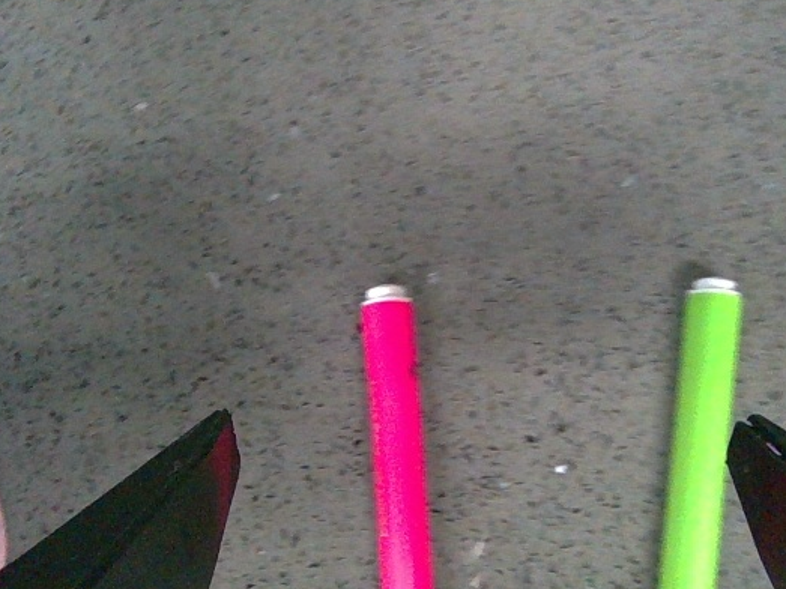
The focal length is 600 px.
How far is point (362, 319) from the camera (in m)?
0.182
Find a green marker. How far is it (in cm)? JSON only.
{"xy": [714, 301], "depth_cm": 17.6}
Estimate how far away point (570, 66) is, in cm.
20.2
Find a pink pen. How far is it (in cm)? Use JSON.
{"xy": [408, 582], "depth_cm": 16.6}
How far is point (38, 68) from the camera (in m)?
0.207
